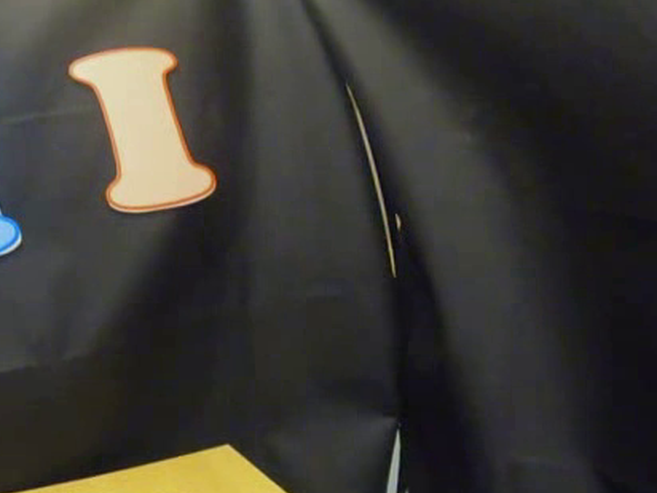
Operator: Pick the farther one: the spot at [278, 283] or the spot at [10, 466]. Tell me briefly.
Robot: The spot at [278, 283] sits farther back.
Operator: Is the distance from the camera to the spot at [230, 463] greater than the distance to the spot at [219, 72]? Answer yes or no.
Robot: no
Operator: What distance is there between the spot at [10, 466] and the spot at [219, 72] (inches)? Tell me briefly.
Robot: It comes to 28.9 in.
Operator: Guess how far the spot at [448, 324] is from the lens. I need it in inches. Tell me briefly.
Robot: Estimated at 27.9 in.
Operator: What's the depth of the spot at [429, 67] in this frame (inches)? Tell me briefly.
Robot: Maybe 29.1 in.
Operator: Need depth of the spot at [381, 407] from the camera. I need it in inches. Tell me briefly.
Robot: It's about 31.4 in away.
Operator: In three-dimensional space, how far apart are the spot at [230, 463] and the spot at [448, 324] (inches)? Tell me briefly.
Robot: 14.4 in or so.
